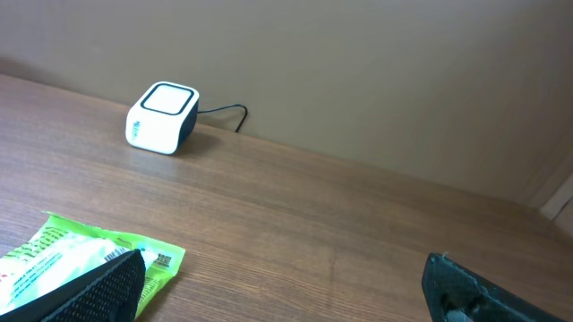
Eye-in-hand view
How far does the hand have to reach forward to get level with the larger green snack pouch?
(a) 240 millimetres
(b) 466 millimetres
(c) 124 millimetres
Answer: (c) 124 millimetres
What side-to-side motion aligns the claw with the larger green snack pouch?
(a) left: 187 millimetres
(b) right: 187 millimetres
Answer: (a) left: 187 millimetres
